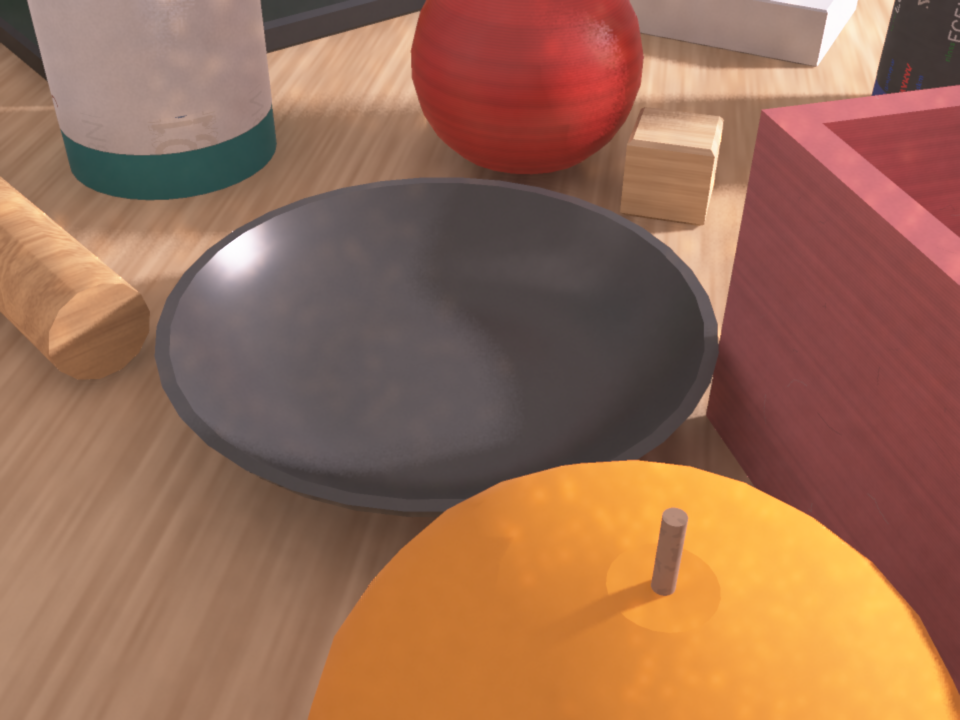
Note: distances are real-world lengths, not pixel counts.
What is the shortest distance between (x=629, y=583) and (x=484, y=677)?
0.018m

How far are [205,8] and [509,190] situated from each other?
0.098 m

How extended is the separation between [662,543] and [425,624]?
0.027 meters

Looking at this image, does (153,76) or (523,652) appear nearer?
(523,652)

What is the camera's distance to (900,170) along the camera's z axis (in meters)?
0.207

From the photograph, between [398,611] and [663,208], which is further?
[663,208]

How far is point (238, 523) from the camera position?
0.218 m

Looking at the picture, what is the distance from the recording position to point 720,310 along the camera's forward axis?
278 mm

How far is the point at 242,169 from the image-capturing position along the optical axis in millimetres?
328

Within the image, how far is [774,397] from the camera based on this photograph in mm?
213

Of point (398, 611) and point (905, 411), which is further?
point (905, 411)

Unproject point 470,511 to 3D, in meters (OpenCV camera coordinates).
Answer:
(-0.001, 0.018, 0.129)

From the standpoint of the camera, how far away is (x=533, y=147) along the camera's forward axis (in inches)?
12.03

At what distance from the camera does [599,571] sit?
112mm

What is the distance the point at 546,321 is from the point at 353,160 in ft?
0.355

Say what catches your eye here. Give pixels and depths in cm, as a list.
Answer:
- block (671, 166): 30.1 cm

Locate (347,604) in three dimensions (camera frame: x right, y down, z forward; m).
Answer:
(-0.025, 0.046, 0.202)

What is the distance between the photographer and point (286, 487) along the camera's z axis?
194 mm
